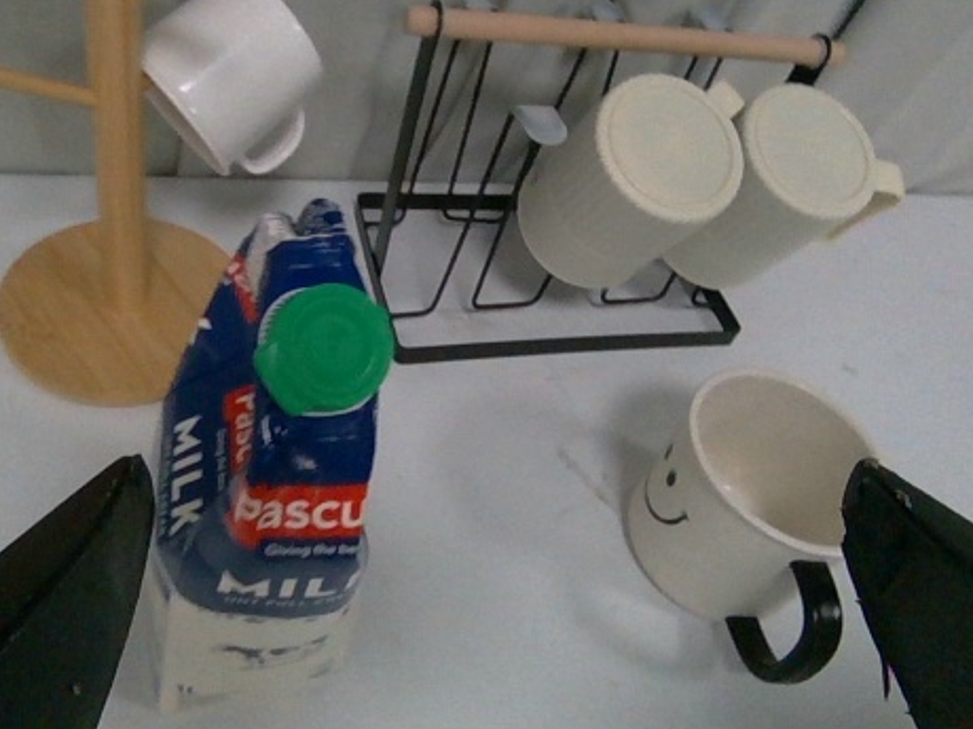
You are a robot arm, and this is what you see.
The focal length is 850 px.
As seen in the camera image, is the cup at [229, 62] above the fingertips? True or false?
true
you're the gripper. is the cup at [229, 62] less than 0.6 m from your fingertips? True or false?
true
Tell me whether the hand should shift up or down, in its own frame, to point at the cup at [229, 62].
down
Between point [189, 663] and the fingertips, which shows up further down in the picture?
point [189, 663]
